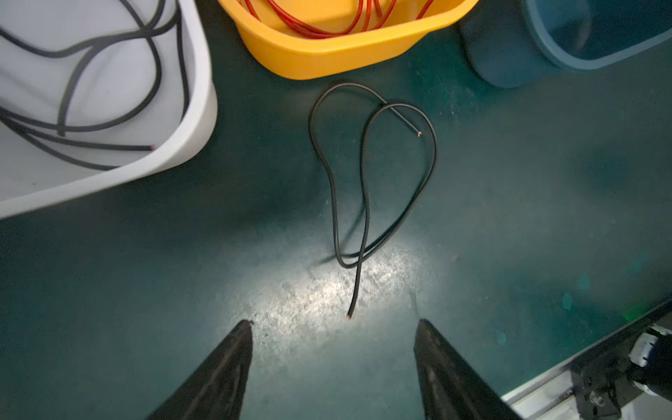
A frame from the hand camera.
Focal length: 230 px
- After exchanging the two side halves of this picture, would the right half contain the part of the blue bin at (526, 38)?
= no
- Which of the image's two halves, right or left, should you print if you want the part of the blue bin at (526, 38) in the print?
= right
